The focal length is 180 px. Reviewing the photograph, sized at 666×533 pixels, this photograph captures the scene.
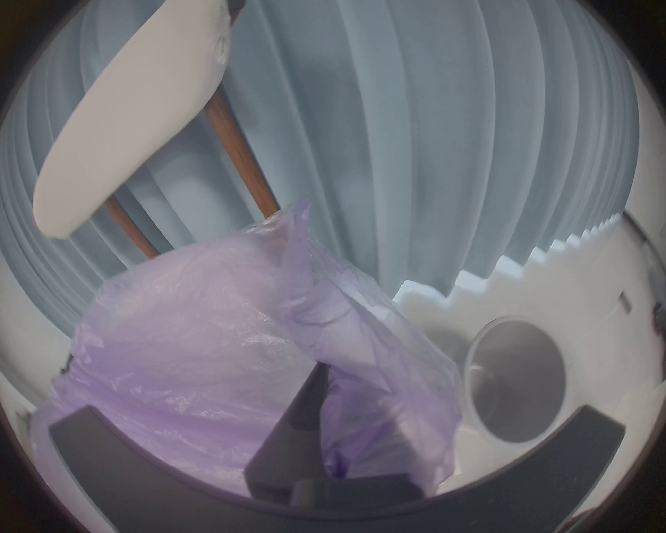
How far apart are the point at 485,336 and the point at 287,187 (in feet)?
1.45

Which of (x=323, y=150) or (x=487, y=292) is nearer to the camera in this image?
(x=323, y=150)

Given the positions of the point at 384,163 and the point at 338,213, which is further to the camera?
the point at 338,213

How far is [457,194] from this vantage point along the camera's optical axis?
1.003 feet

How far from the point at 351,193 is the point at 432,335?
0.46 metres

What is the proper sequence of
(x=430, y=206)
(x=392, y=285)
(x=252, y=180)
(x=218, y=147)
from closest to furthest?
(x=252, y=180) → (x=218, y=147) → (x=430, y=206) → (x=392, y=285)

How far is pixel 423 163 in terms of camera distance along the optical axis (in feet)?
1.02

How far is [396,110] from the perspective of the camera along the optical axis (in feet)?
0.73

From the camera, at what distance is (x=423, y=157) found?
0.30 meters

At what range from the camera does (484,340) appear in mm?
275

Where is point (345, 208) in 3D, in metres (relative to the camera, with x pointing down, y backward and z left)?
(-0.127, -0.380, -0.026)

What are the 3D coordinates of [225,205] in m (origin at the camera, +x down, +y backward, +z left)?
(-0.124, -0.324, 0.220)

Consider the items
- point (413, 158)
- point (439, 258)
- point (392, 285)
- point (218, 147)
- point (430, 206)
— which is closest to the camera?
point (218, 147)

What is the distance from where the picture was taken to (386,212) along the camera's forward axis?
0.31 m

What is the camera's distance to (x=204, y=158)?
255mm

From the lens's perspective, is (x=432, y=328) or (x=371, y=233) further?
(x=432, y=328)

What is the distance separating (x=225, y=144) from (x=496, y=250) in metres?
0.68

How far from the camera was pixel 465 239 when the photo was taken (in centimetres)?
35.0

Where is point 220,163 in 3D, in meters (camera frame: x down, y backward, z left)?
(-0.200, -0.282, 0.217)

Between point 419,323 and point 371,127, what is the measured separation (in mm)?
534

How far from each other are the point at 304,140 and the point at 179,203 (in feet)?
0.91

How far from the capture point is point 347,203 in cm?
36.6

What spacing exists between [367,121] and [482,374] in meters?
0.62
